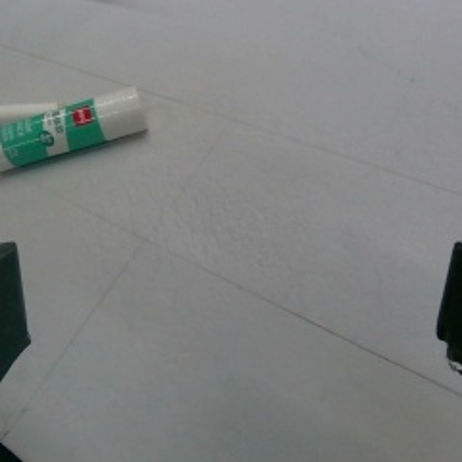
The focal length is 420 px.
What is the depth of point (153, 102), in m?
0.265
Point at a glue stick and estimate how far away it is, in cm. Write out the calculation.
Location: (95, 120)
Endpoints: (54, 111), (66, 153)
Size in pixels = √((66 - 54)² + (153 - 111)²) = 44 px
Real size ≈ 2.4 cm
Distance = focal length × real size / size in pixels = 420 × 2.4 / 44 = 22.9 cm
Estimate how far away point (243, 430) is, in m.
0.162
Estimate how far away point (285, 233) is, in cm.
20.3
